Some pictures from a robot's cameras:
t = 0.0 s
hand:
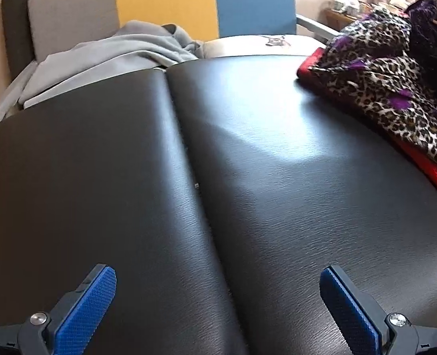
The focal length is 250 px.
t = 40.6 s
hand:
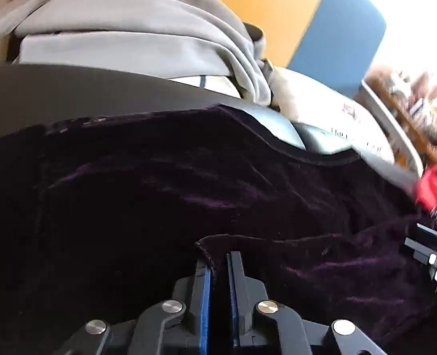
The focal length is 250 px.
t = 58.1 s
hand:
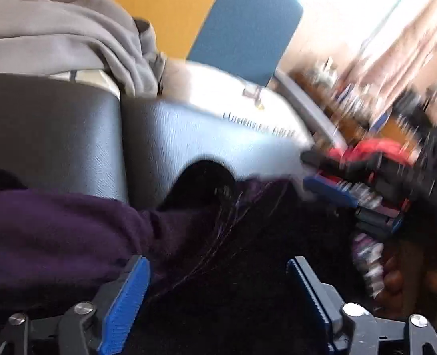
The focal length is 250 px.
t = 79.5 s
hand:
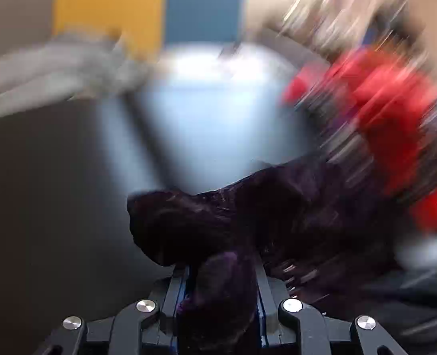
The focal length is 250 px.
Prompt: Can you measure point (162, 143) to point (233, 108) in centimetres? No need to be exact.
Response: 13 centimetres

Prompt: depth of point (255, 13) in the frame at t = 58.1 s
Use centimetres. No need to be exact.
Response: 73 centimetres

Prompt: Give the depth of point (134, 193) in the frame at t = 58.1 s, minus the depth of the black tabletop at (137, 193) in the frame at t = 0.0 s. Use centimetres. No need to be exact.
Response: -5 centimetres

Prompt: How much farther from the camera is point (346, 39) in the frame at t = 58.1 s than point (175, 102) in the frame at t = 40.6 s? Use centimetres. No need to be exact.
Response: 102 centimetres

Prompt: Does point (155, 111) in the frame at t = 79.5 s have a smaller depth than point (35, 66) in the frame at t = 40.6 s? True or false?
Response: false

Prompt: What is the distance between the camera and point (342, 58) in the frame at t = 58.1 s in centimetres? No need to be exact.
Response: 134 centimetres

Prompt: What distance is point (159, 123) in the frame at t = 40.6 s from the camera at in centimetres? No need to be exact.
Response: 17 centimetres

